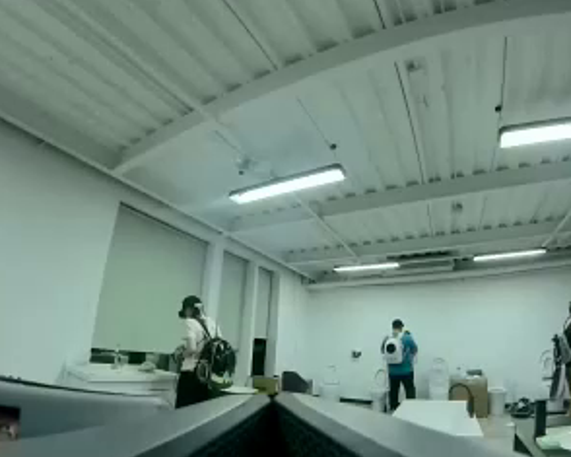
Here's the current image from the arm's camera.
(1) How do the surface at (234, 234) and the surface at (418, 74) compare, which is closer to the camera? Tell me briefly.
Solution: The closer one is the surface at (418, 74).
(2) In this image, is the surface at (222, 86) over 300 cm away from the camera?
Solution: No.
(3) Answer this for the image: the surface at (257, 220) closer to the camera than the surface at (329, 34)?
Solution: No.
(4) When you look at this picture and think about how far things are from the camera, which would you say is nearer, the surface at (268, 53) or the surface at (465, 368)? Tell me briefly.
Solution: Closer: the surface at (268, 53)
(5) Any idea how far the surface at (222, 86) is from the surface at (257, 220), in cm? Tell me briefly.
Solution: Roughly 208 cm in a straight line.
